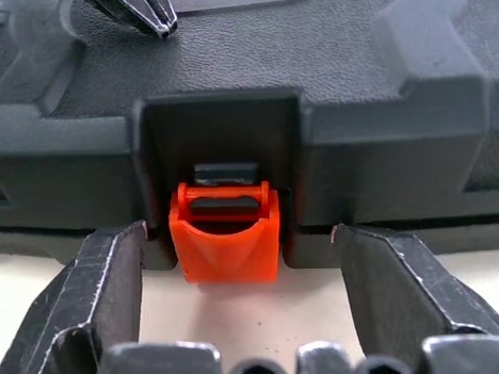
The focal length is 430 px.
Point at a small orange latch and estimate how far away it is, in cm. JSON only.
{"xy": [223, 236], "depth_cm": 9.9}
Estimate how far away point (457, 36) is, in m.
0.096
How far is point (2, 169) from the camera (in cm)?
9.9
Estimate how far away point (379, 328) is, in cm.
8.4
